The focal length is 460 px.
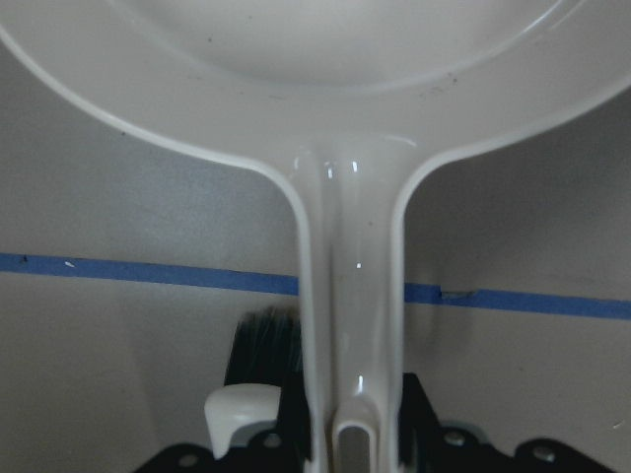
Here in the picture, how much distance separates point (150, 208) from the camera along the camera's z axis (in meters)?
0.197

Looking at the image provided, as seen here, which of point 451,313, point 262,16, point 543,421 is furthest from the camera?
point 543,421

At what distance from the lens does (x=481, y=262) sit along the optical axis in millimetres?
199

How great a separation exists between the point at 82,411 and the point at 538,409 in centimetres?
23.6

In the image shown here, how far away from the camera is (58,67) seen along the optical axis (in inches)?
4.99

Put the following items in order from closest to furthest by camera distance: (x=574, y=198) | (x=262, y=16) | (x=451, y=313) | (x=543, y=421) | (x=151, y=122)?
(x=151, y=122), (x=262, y=16), (x=574, y=198), (x=451, y=313), (x=543, y=421)

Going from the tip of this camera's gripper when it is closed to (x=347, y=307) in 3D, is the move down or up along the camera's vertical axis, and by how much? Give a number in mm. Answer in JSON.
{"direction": "up", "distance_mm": 35}

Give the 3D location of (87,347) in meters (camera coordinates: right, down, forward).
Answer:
(-0.114, 0.054, 0.226)

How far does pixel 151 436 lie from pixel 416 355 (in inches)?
5.86

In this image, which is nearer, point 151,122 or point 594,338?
point 151,122

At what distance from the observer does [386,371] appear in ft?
0.480

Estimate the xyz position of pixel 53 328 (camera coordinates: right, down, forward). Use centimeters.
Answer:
(-12.9, 4.4, 22.3)

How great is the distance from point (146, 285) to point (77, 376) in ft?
0.229

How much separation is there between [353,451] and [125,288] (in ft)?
0.421

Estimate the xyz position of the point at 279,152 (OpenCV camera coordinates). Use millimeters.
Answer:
(-12, -27, 143)

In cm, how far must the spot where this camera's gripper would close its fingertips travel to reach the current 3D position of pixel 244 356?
6.0

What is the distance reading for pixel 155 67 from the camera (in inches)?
5.95

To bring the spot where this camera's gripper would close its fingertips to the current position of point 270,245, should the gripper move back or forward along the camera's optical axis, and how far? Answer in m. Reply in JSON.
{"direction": "forward", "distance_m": 0.040}

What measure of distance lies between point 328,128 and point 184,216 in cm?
8.1

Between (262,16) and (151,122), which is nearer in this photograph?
(151,122)

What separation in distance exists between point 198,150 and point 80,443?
0.208 m

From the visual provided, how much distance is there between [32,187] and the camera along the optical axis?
0.196m

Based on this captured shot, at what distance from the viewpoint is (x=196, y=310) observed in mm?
215

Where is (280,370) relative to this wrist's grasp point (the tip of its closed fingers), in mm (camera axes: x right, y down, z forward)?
(-28, -2, 34)

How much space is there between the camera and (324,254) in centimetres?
14.5

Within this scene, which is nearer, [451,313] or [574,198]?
[574,198]

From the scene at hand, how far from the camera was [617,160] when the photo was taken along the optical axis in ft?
0.589
